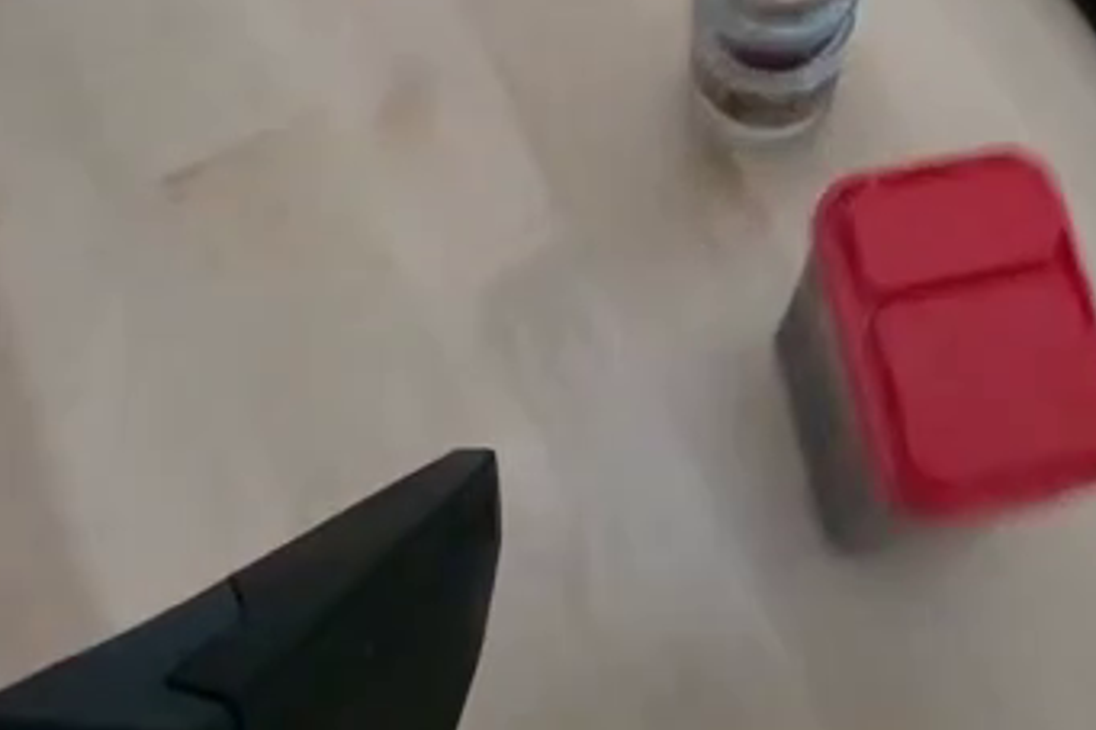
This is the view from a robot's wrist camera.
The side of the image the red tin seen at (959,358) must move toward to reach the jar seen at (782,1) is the left.
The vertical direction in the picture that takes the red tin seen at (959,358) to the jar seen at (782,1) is up.
